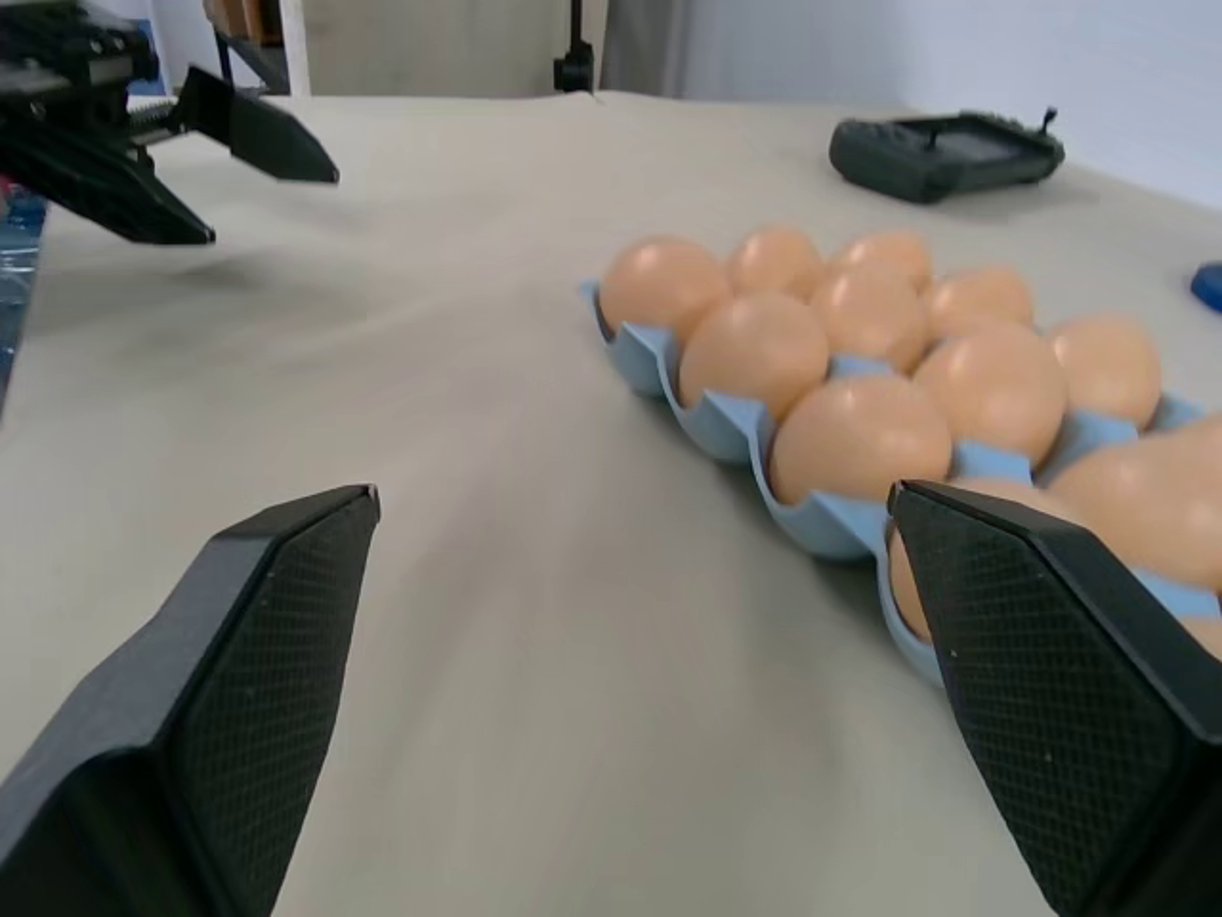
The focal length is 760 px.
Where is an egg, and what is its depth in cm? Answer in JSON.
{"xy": [860, 434], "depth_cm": 18.7}
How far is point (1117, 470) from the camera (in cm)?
18.6
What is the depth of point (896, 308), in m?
0.245
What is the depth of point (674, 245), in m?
0.263
